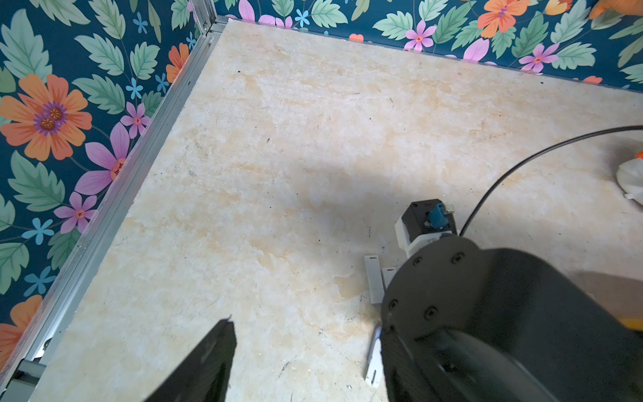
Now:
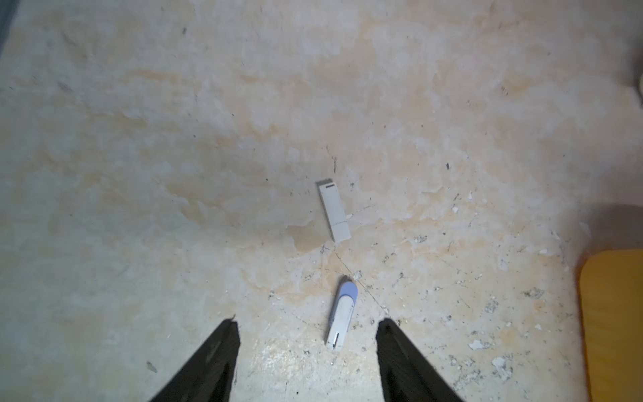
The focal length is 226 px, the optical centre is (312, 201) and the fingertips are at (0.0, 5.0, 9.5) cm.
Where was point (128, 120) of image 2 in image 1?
[228, 195]
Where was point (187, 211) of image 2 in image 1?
[262, 260]
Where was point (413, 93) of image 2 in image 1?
[427, 182]
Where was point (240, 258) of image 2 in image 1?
[298, 299]
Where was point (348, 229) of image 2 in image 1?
[382, 283]
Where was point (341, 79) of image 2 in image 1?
[373, 171]
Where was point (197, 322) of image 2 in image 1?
[263, 349]
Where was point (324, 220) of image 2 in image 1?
[362, 274]
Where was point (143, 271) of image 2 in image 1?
[228, 303]
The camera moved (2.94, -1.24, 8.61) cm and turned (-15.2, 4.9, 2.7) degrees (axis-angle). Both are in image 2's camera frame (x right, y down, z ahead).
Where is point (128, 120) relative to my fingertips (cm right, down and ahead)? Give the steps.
Same point in image 1: (228, 195)
Lens distortion: small
Without the rotation = (228, 195) rotated by (15.2, -4.9, -2.7) degrees = (199, 137)
Parallax in x = 199 - 128 = 71 px
Pixels from centre = 199 - 312 = -113 px
Depth = (focal length * move right - pixels from centre * move ahead) / parallax = (226 * 2.94 - (-113) * 8.61) / 71 = (664.44 - (-972.93)) / 71 = 1637.37 / 71 = 23.1 cm
Right of the camera ≈ -18.9 cm
Down from the camera ≈ -7.8 cm
From the fingertips = (right, down, depth) - fingertips = (-18.9, -7.8, 23.1) - (0.0, 5.0, 9.5) = (-18.9, -12.8, 13.6) cm
Would the fingertips close on that exact spot? no
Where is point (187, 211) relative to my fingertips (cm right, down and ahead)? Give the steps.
Same point in image 1: (262, 260)
Lens distortion: small
Without the rotation = (262, 260) rotated by (15.2, -4.9, -2.7) degrees = (245, 202)
Parallax in x = 245 - 187 = 58 px
Pixels from centre = 245 - 312 = -67 px
Depth = (focal length * move right - pixels from centre * move ahead) / parallax = (226 * 2.94 - (-67) * 8.61) / 58 = (664.44 - (-576.87)) / 58 = 1241.31 / 58 = 21.4 cm
Right of the camera = (x - centre x) * depth / focal length = (187 - 312) * 21.4 / 226 = -11.8 cm
Down from the camera = (y - centre y) * depth / focal length = (211 - 201) * 21.4 / 226 = 0.9 cm
From the fingertips = (right, down, depth) - fingertips = (-11.8, 0.9, 21.4) - (0.0, 5.0, 9.5) = (-11.8, -4.1, 11.9) cm
Would the fingertips close on that exact spot? no
